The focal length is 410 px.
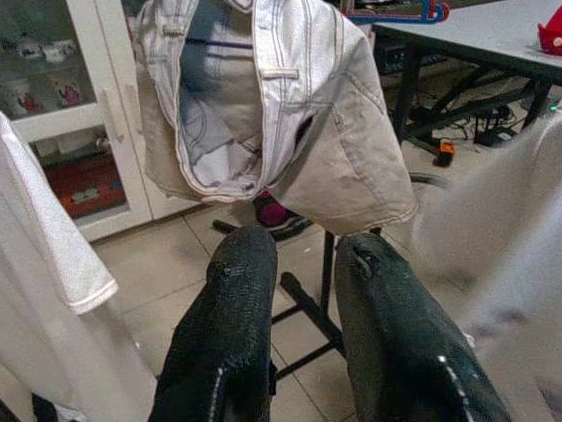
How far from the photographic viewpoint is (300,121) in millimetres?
550

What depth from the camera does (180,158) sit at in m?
0.58

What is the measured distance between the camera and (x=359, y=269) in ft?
0.26

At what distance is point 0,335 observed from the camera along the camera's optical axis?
54.8cm

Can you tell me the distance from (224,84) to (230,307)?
584 mm

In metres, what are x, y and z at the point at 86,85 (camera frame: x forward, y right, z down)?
(1.068, -0.524, -0.337)

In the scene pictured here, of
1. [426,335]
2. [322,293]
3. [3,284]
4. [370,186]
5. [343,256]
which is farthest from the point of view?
[322,293]

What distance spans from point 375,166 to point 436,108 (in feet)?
1.28

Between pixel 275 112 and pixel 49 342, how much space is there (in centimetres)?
40.1

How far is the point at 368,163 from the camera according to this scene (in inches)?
24.58

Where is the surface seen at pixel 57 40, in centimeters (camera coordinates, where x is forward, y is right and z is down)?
(98.5, -55.6, -42.5)

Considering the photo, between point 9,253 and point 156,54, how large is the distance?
31.2 centimetres

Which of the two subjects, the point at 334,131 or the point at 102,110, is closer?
the point at 334,131

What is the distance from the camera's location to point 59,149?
110.8 cm

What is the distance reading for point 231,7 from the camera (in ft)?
1.84

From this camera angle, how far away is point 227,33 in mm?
575

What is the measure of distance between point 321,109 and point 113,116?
0.77 meters

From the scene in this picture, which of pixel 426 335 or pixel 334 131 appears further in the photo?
pixel 334 131

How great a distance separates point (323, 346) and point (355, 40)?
0.74 metres

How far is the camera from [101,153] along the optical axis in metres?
1.19

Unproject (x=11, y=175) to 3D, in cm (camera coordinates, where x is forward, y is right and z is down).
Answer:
(36.5, -25.0, -3.3)

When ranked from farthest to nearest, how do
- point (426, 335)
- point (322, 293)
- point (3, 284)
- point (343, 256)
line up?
point (322, 293) > point (3, 284) > point (343, 256) > point (426, 335)

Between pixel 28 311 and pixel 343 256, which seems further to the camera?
pixel 28 311
